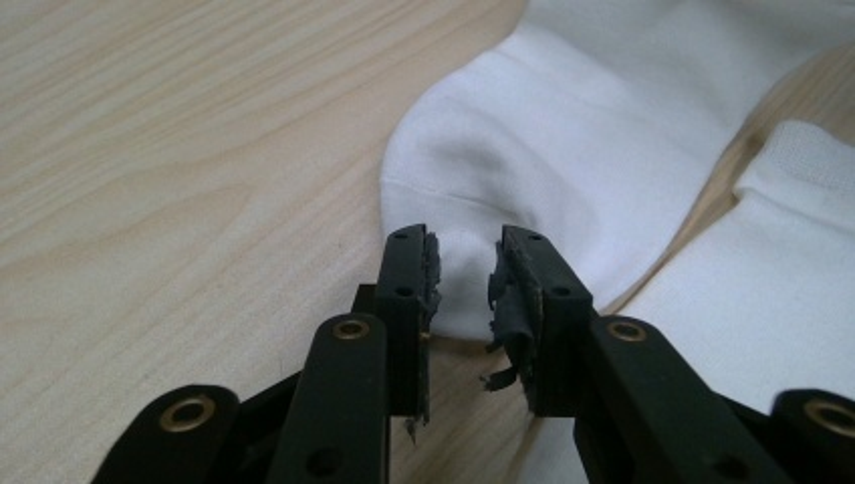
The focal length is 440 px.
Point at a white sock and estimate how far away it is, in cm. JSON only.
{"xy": [561, 142], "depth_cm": 12.7}
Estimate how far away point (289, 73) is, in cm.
15.0
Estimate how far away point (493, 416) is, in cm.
10.2
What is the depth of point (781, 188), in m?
0.134
